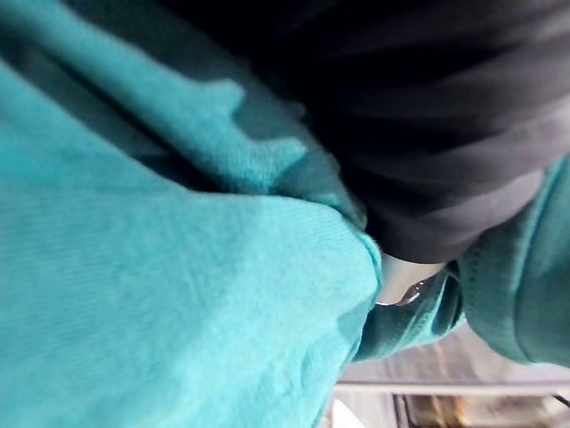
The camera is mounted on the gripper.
Estimate how far from the lens the surface at (249, 325) is.
(1) 0.100m
(2) 0.024m
(3) 0.062m
(4) 0.039m
(3)
What's the camera depth reading for the surface at (213, 324)?
(1) 0.056m
(2) 0.124m
(1)
How far is the surface at (167, 42) away from the surface at (215, 285)?
(1) 0.090m
(2) 0.047m
(3) 0.025m
(2)
Camera distance of the surface at (229, 343)?
(1) 0.034m
(2) 0.106m
(3) 0.060m
(3)
What depth does the camera see the surface at (204, 412) at?
(1) 0.133m
(2) 0.028m
(3) 0.061m
(4) 0.013m
(3)
The surface at (165, 373) — depth?
(1) 0.176m
(2) 0.054m
(3) 0.316m
(4) 0.097m
(2)
